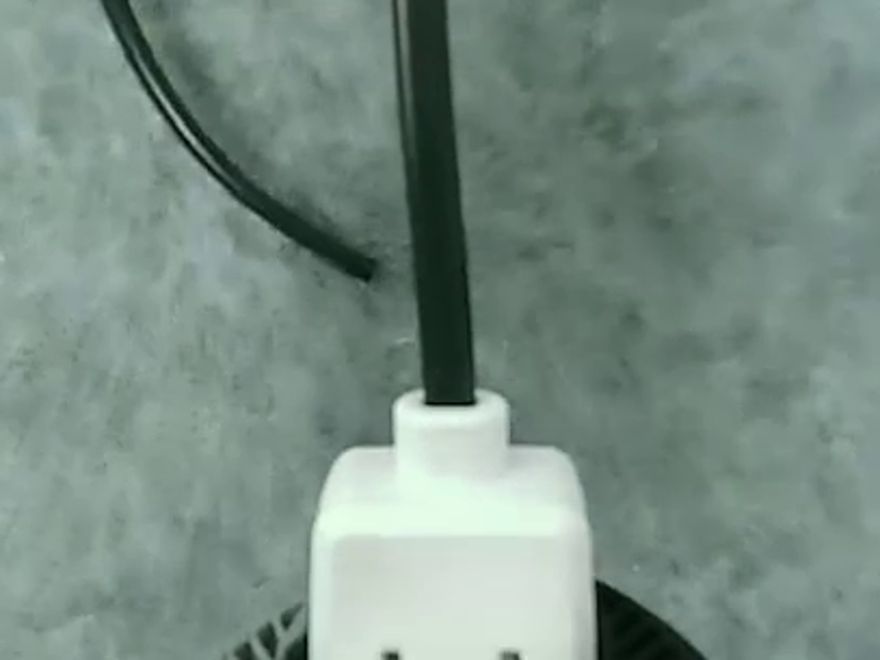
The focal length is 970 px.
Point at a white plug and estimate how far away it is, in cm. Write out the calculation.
Pixel: (452, 559)
Edge pixels: (310, 641), (595, 641)
Apparent span = 595 − 310 = 285 px
Physical span ≈ 3.0 cm
Depth = focal length × physical span ÷ apparent span = 970 × 3.0 ÷ 285 = 10.2 cm
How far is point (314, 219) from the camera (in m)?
0.139
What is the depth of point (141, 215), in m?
0.134
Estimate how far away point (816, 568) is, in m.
0.161
